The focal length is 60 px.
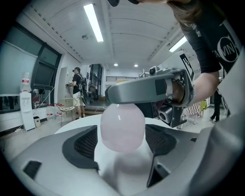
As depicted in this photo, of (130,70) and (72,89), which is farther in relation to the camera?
(130,70)

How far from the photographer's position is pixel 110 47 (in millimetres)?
1775

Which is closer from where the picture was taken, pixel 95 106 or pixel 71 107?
pixel 71 107

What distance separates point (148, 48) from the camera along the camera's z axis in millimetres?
1919

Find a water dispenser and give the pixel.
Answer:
(26, 111)

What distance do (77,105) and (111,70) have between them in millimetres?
5100

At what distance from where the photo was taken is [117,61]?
277.8 cm

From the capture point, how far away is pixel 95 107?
268.7cm

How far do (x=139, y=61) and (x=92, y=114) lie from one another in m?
3.46

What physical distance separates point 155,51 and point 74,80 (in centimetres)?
325.7

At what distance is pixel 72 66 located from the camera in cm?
205.7

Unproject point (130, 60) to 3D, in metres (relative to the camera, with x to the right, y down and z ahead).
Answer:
(0.410, -1.972, 2.795)

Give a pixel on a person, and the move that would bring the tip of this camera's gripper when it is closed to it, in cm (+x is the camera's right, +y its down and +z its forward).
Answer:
[77, 92], offset (-131.5, -21.5, 131.3)

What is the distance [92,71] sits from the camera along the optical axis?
4269 millimetres

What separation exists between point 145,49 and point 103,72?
4.53 metres

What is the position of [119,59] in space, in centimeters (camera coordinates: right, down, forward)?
(-18.4, -202.9, 274.4)

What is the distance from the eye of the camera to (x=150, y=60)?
2.53 meters

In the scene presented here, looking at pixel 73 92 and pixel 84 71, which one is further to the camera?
pixel 84 71

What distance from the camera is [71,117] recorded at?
1.65 metres
